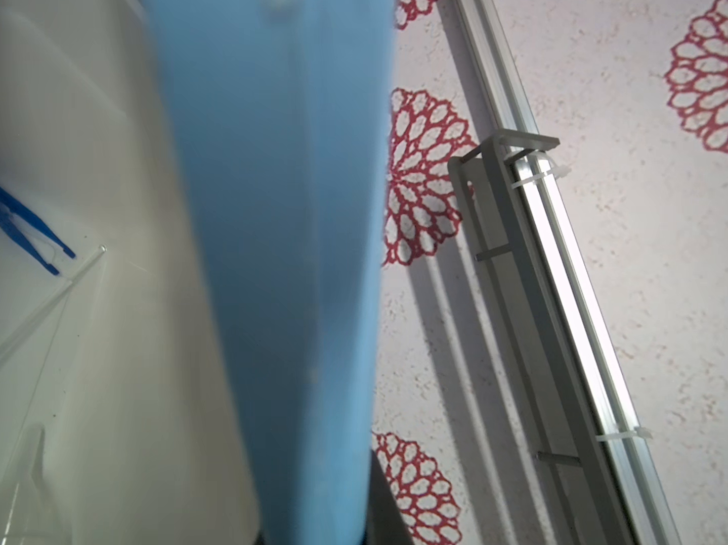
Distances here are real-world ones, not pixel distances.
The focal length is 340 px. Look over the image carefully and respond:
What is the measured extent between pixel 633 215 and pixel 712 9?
0.198m

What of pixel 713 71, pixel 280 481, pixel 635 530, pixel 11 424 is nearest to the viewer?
pixel 280 481

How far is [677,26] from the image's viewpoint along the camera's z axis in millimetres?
368

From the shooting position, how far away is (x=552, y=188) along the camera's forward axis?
351 millimetres

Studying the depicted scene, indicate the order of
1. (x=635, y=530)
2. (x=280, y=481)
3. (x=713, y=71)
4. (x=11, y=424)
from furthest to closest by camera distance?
(x=713, y=71), (x=635, y=530), (x=11, y=424), (x=280, y=481)

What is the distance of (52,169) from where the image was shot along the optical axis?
235mm

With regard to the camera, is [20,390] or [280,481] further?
[20,390]

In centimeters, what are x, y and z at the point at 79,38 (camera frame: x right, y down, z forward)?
(-16.5, -12.8, 18.3)

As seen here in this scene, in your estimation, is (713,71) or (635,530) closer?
(635,530)

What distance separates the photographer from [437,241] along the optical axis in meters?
0.410

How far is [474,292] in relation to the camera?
0.396 meters

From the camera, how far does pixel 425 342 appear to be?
15.95 inches

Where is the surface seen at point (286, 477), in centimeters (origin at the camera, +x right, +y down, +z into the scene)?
(-1.5, 3.6, 6.3)

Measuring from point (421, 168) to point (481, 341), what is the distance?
201 millimetres

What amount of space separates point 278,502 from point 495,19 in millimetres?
457

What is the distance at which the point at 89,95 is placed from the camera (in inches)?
8.09

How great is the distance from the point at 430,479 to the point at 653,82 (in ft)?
1.485

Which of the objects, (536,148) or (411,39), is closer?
(536,148)

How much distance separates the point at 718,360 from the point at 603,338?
100 millimetres

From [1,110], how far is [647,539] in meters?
0.575

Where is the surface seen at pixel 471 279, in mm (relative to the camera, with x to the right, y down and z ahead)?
(120, 7, 398)

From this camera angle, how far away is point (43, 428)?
0.742 feet

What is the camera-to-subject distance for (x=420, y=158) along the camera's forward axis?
1.382ft
